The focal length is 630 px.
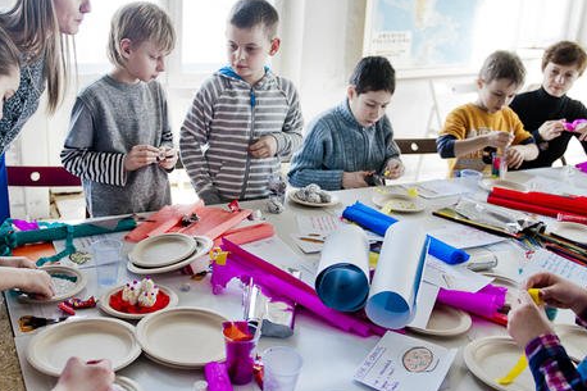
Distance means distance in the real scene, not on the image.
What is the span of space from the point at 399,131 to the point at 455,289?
133 inches

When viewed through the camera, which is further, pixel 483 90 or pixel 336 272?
pixel 483 90

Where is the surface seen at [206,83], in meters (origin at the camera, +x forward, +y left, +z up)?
(2.21, 0.31, 0.40)

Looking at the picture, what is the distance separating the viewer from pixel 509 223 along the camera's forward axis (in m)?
1.99

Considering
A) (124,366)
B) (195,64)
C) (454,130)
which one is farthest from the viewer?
(195,64)

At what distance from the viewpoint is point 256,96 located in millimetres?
2230

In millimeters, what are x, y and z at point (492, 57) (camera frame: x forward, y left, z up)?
(2793, -850, 597)

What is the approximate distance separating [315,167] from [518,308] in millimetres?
1350

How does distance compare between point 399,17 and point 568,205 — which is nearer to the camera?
point 568,205

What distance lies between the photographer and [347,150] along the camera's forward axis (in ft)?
8.04

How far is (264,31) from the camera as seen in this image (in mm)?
2151

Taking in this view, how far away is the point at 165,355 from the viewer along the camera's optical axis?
1144 mm

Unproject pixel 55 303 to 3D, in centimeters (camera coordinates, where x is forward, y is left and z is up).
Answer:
(131, 51, -23)

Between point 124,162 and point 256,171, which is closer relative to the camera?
point 124,162

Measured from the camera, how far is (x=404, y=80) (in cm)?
452

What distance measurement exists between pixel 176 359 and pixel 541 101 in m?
2.53

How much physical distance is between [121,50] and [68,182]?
49 cm

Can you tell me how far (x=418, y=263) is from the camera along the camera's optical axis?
1.36 m

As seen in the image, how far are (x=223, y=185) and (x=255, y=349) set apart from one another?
3.66 ft

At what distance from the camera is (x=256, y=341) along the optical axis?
1200 millimetres

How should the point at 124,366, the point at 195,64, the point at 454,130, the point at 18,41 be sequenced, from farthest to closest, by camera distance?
the point at 195,64 > the point at 454,130 > the point at 18,41 > the point at 124,366

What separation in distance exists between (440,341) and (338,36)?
10.3 ft

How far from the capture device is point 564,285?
1.31 meters
